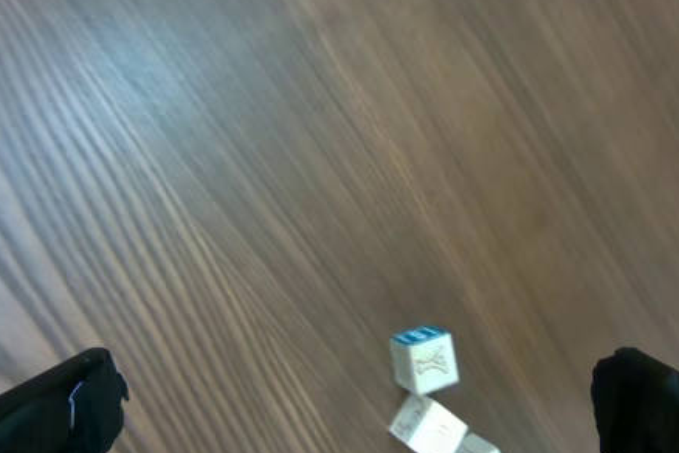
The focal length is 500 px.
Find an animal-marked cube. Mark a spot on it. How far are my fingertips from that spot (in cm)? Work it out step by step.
Where the fingertips would meet: pixel (360, 375), depth ≈ 9.5 cm
Animal-marked cube: pixel (423, 363), depth ≈ 29.9 cm
Forward = object depth - fingertip depth = 29.9 - 9.5 = 20.4 cm
Right of the fingertips ≈ 3.6 cm
Down from the fingertips ≈ 6.5 cm
Total distance = √(forward² + right² + down²) = √(20.4² + 3.6² + 6.5²) = 21.7 cm
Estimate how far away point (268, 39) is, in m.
0.311
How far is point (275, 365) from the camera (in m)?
0.295
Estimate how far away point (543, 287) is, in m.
0.376
